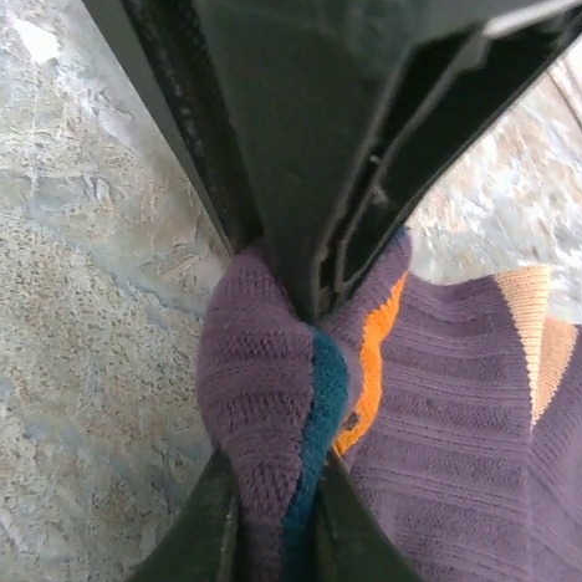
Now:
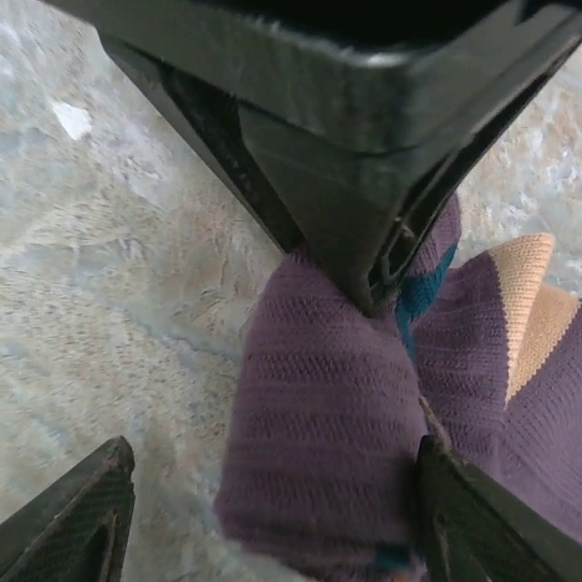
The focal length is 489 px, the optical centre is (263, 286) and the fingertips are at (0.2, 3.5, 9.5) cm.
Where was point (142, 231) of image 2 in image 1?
[111, 172]
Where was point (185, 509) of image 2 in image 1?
[148, 483]
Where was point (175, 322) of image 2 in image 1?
[144, 273]
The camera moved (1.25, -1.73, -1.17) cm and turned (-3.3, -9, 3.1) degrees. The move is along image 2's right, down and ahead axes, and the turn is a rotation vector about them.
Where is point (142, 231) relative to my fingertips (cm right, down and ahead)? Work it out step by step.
In image 1: (111, 172)
Lens distortion: small
Corrected for the turn = (111, 172) rotated by (3.3, 9, -3.1) degrees = (184, 153)
Disparity in y = 153 - 231 = -78 px
Pixels from centre = 153 - 286 = -133 px
Depth = (focal length · move down - pixels from centre · move ahead) / disparity = (489 · (-1.73) - (-133) · (-1.17)) / (-78) = (-845.97 - 155.61) / (-78) = -1001.58 / (-78) = 12.8 cm
Right of the camera = (x - centre x) · depth / focal length = (142 - 263) · 12.8 / 489 = -3.2 cm
Down from the camera = (y - centre y) · depth / focal length = (231 - 286) · 12.8 / 489 = -1.4 cm
From the fingertips = (right, down, depth) - fingertips = (-3.2, -1.4, 12.8) - (0.2, 3.5, 9.5) = (-3.4, -4.9, 3.3) cm
Is that point where the fingertips would close? no
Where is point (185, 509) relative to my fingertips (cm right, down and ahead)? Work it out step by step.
In image 1: (148, 483)
Lens distortion: small
Corrected for the turn = (148, 483) rotated by (3.3, 9, -3.1) degrees = (238, 451)
Disparity in y = 451 - 509 = -58 px
Pixels from centre = 451 - 286 = 165 px
Depth = (focal length · move down - pixels from centre · move ahead) / disparity = (489 · (-1.73) - 165 · (-1.17)) / (-58) = (-845.97 - (-193.05)) / (-58) = -652.92 / (-58) = 11.3 cm
Right of the camera = (x - centre x) · depth / focal length = (185 - 263) · 11.3 / 489 = -1.8 cm
Down from the camera = (y - centre y) · depth / focal length = (509 - 286) · 11.3 / 489 = 5.2 cm
From the fingertips = (right, down, depth) - fingertips = (-1.8, 5.2, 11.3) - (0.2, 3.5, 9.5) = (-2.0, 1.7, 1.8) cm
Is that point where the fingertips would close? no
